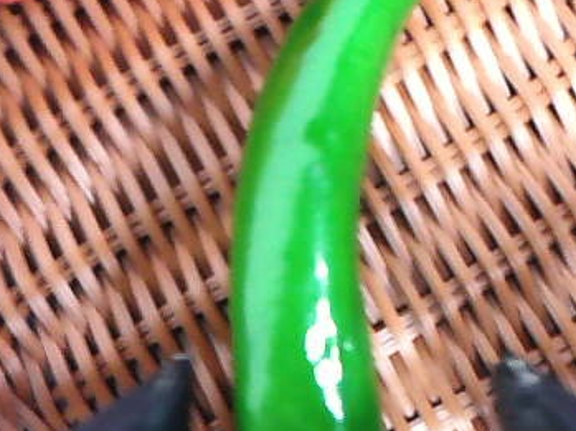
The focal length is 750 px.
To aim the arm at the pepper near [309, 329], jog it 0.006 metres left and 0.012 metres up.
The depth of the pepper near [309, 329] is 0.125 metres.
